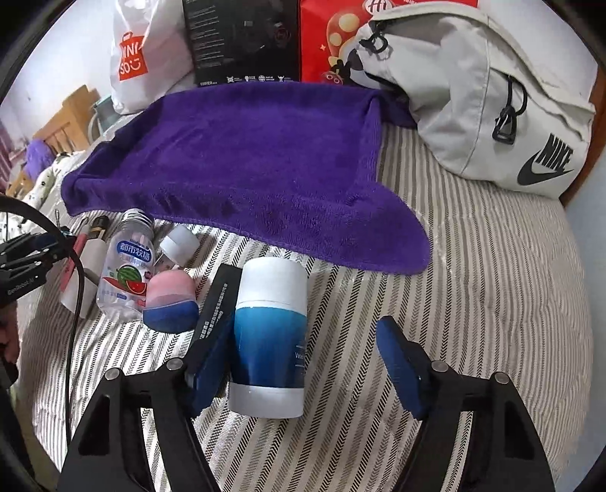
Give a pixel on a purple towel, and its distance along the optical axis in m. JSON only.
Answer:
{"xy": [235, 159], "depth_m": 0.196}

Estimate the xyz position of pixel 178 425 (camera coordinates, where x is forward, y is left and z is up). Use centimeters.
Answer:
(4.4, 3.6, -4.6)

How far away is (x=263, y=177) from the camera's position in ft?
0.59

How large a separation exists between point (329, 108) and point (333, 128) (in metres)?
0.04

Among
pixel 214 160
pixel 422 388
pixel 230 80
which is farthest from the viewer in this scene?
pixel 230 80

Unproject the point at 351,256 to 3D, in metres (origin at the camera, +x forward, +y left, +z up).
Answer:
(0.136, -0.026, 0.001)

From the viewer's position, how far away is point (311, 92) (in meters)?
0.23

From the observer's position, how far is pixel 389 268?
0.14 meters

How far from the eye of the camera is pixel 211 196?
0.437 ft

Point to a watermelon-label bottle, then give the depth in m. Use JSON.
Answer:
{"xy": [125, 273], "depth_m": 0.113}

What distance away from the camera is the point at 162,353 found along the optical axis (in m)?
0.12

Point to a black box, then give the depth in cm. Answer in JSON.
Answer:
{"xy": [220, 299], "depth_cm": 12.5}

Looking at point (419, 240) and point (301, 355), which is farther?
point (419, 240)

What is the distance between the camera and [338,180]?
178 mm

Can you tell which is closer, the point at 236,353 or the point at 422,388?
the point at 422,388

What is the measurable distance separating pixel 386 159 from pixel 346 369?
0.19m

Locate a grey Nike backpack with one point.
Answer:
[492, 98]

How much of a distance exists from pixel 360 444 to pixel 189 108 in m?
0.41

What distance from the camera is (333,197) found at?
16.8 centimetres

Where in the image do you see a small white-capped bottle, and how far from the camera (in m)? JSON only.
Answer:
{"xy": [180, 246], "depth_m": 0.134}

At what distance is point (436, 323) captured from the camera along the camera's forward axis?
125 millimetres

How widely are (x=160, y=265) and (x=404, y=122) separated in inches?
11.48
